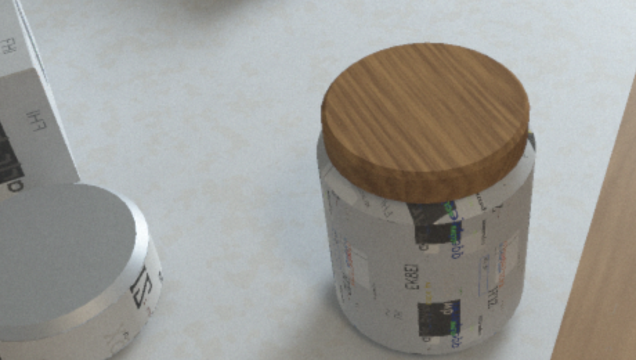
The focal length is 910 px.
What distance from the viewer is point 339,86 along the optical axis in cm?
33.1

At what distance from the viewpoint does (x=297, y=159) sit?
456mm

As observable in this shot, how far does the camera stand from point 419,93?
32.4cm

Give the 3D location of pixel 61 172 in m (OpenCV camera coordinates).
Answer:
(-0.125, -0.004, 0.453)

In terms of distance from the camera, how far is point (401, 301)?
0.338 meters

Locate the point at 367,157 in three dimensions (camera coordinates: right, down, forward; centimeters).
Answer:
(1.6, -0.8, 30.3)

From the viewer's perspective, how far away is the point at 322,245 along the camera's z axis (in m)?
0.414

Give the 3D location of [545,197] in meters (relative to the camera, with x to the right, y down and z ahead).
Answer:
(0.107, 0.008, 0.421)

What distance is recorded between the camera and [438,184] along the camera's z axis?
29.7 centimetres

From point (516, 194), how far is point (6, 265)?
0.208 m

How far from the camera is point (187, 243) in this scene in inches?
16.70

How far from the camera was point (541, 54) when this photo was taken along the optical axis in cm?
49.7

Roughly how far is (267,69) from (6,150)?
0.148m

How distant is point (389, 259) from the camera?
0.324m
